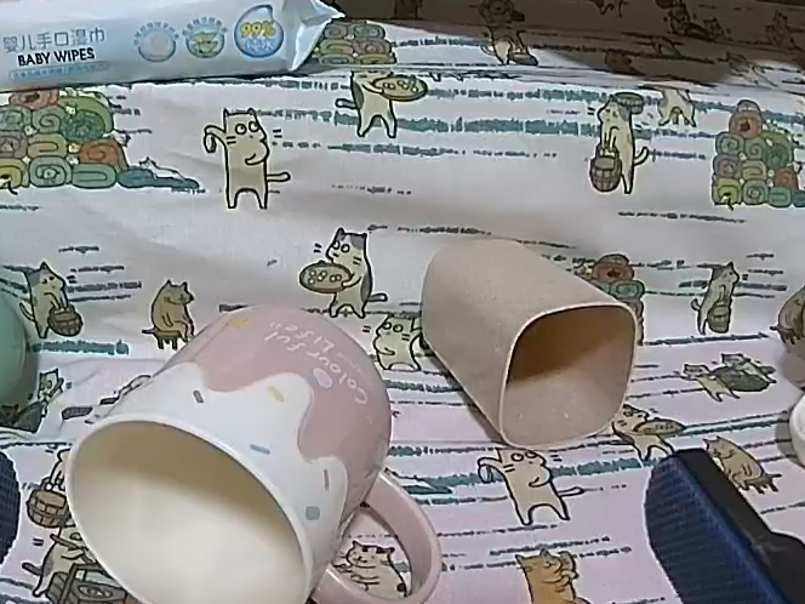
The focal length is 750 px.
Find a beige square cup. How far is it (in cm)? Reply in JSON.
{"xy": [543, 374], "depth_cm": 37.1}
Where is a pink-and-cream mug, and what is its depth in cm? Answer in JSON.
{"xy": [220, 483], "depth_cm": 22.7}
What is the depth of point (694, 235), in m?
0.40
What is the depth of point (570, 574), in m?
0.24
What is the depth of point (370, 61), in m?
0.45
